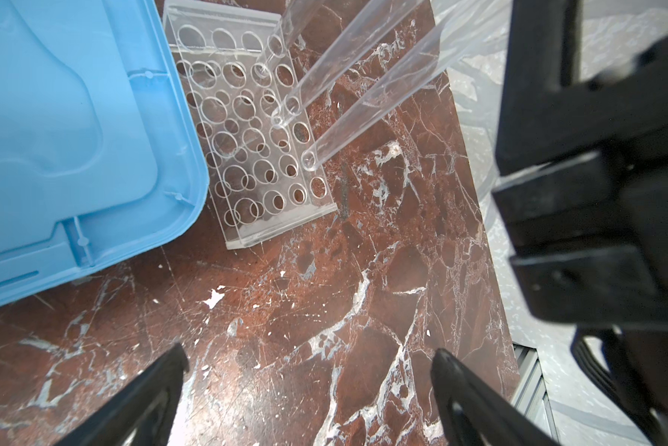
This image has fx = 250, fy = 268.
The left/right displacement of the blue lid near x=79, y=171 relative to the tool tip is 0.116 metres to the left.
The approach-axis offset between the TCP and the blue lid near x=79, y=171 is 0.067 metres.
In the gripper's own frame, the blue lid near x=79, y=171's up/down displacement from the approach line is 0.050 metres up.
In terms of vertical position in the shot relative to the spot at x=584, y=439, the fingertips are further up.
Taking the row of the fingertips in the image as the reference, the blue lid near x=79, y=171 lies above it.
